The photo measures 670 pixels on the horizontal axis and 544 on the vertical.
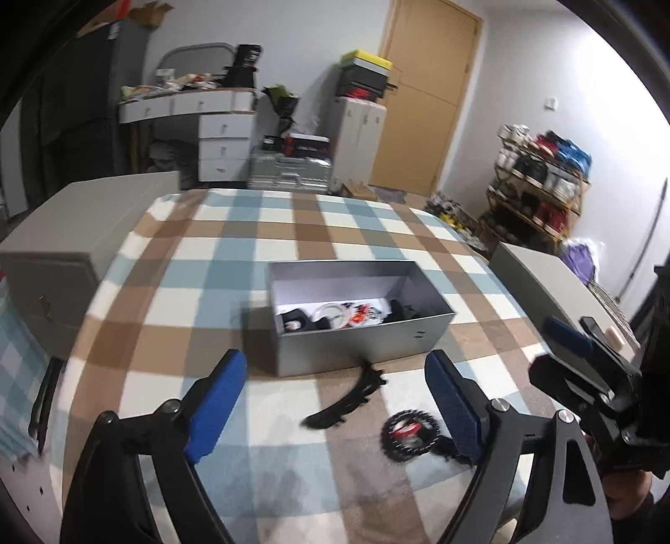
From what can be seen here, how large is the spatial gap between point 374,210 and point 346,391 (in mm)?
466

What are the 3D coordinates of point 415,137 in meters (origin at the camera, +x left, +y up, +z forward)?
(-0.719, 1.336, 1.955)

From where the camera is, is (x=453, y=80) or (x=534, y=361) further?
(x=453, y=80)

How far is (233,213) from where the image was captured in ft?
1.498

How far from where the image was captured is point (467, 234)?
4.943 feet

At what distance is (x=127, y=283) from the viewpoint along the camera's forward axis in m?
0.263

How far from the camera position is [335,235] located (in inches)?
17.95

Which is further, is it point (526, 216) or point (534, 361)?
point (526, 216)

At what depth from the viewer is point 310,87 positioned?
153.7 centimetres

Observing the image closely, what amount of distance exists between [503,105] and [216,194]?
2.250m

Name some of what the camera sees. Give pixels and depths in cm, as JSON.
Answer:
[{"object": "checked tablecloth", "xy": [175, 301], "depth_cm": 26.5}, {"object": "open grey rectangular box", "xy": [368, 347], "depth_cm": 23.2}]

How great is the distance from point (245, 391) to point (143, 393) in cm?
10.2

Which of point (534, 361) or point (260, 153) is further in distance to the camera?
point (260, 153)

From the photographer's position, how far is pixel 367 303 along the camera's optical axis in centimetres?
30.3

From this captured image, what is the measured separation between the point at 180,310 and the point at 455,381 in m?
0.283

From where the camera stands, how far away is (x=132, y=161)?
1273 mm

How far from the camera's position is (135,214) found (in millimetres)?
339

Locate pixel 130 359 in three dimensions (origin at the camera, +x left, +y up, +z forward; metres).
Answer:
(0.208, -0.074, 0.192)
